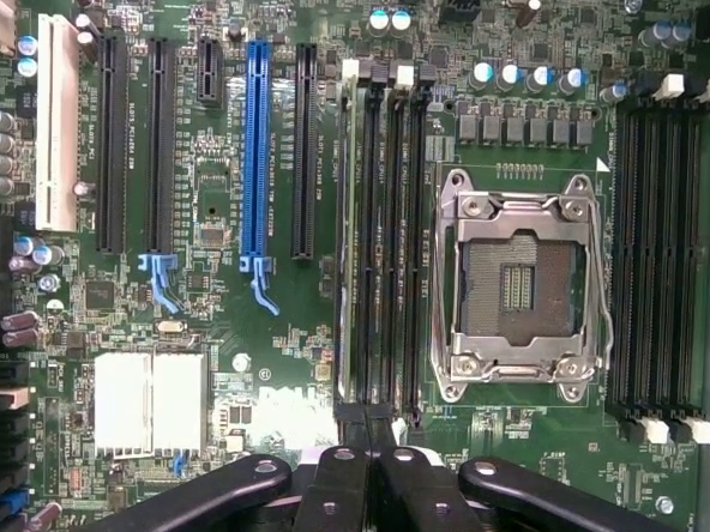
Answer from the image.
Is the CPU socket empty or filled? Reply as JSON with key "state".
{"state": "empty"}
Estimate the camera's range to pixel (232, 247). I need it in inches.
8.0 inches.
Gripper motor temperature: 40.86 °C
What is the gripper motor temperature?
40.86 °C
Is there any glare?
Yes, bright glare at the lower left.
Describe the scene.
A green computer motherboard fills the view, with a metal-framed CPU socket, banks of long dark memory slots and several expansion slots, one of them blue and one white. A silvery heatsink sits at the lower left. Black gripper fingers reach in from the bottom edge.
